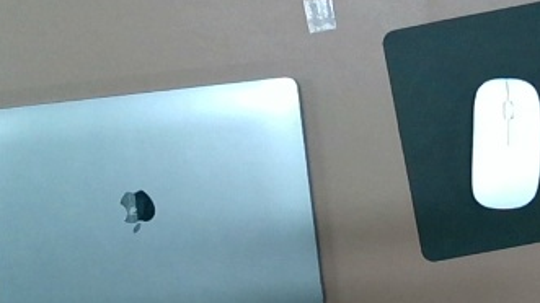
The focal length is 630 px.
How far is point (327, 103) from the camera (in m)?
0.556
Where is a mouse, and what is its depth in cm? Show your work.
Position in the image: (506, 109)
Endpoints: (506, 79), (506, 209)
Apparent span = 209 − 79 = 130 px
Actual span ≈ 11.5 cm
Distance from the camera = focal length × actual span ÷ apparent span = 630 × 11.5 ÷ 130 = 55.7 cm
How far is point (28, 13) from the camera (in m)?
0.555
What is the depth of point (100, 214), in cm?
56.2
